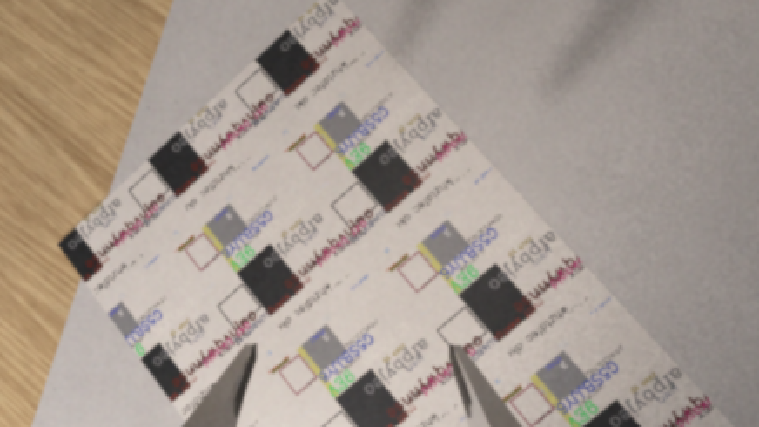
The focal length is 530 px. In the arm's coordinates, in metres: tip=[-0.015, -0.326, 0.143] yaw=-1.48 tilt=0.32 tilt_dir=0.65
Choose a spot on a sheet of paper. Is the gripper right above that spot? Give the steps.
Sheet of paper: at (376, 286)
Spot straight below the gripper: (384, 301)
Offset right in the image ≈ -0.003 m
Offset up in the image ≈ 0.007 m
Image right, in the arm's axes = (cos(yaw), sin(yaw)) = (cos(-1.48), sin(-1.48)) = (0.091, -0.996)
Image up, in the arm's axes = (-sin(yaw), cos(yaw)) = (0.996, 0.091)
Move = offset right * image right + offset up * image up = -0.003 * (0.091, -0.996) + 0.007 * (0.996, 0.091) = (0.007, 0.004) m
New position = tip + move = (-0.015, -0.326) + (0.007, 0.004) = (-0.008, -0.322) m
Distance to move = sqrt(0.007^2 + 0.004^2) = 0.008 m
Lined up (within 0.02 m)? 0.008 < 0.02, so yes
